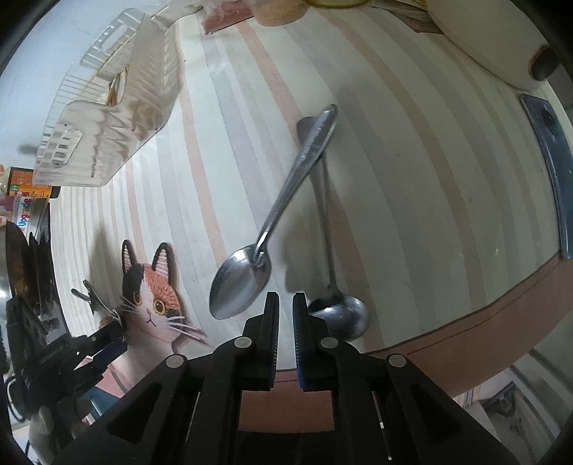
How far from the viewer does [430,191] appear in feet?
0.38

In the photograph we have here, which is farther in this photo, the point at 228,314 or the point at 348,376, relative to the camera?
the point at 228,314

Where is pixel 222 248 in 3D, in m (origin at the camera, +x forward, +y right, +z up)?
(0.157, -0.046, -0.004)

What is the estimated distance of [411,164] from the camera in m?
0.12

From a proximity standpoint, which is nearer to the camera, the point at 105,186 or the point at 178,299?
the point at 178,299

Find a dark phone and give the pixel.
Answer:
(548,161)

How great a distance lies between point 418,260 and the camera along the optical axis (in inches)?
4.72

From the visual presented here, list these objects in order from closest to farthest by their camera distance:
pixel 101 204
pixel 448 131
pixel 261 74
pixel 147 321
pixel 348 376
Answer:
pixel 348 376
pixel 448 131
pixel 261 74
pixel 147 321
pixel 101 204

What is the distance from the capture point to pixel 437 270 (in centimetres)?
11.6

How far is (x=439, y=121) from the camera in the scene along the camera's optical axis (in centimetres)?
11.0

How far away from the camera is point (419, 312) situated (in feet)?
0.39

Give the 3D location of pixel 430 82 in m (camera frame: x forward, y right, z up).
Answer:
(0.109, 0.112, 0.123)

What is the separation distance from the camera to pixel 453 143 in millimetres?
109

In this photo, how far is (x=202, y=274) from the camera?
16.2 centimetres

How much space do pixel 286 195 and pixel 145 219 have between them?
0.464ft

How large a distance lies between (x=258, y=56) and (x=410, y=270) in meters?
0.21

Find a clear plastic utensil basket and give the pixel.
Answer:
(107, 107)

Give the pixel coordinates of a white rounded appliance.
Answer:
[484,39]

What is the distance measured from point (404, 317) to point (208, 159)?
0.18 m

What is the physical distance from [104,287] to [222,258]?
0.20 meters

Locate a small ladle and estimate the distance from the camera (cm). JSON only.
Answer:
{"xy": [340, 315], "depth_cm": 12.9}
